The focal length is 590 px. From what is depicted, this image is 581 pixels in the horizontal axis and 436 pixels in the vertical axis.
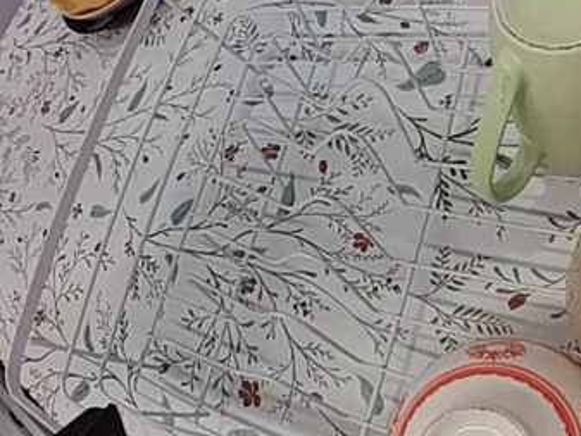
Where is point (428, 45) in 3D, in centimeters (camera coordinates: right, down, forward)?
(9.2, -11.5, 37.5)

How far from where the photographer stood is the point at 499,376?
0.227 m

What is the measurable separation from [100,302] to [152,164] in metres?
0.122

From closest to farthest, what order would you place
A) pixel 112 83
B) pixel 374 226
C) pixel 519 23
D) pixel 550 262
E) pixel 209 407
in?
pixel 519 23 < pixel 550 262 < pixel 374 226 < pixel 209 407 < pixel 112 83

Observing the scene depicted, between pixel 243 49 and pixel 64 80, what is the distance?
25.5cm

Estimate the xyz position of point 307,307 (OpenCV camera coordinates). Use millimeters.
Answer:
(10, 56, 365)

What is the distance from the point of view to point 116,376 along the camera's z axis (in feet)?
1.422

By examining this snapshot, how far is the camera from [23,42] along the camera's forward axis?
70.2 cm

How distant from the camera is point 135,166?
0.493m

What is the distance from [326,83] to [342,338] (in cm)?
17.9

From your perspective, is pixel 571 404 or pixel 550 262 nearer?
pixel 571 404

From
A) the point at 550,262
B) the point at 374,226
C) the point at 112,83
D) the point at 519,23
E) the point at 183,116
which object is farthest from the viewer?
the point at 112,83

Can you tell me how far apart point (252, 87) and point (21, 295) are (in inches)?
11.98

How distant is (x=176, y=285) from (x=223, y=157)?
0.101 m

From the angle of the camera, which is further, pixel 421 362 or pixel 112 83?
pixel 112 83

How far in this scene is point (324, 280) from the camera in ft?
1.196

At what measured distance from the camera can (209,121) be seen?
18.13 inches

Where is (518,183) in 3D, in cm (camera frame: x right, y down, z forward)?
(11.0, -1.5, 27.1)

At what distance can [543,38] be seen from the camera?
0.645 feet

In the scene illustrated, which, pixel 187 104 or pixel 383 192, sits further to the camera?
pixel 187 104

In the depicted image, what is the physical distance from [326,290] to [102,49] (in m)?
0.384

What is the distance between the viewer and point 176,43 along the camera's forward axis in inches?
20.37

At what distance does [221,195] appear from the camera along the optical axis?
0.430 metres
